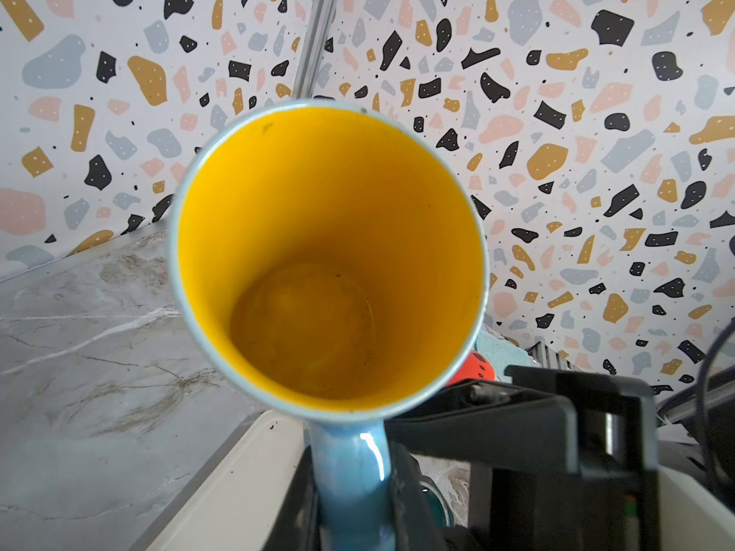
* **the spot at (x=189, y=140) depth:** 19.3 in
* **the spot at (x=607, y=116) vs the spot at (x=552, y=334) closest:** The spot at (x=607, y=116)
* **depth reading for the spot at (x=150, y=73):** 15.3 in
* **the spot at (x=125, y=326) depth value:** 13.9 in
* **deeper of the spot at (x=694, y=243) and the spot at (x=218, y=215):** The spot at (x=694, y=243)
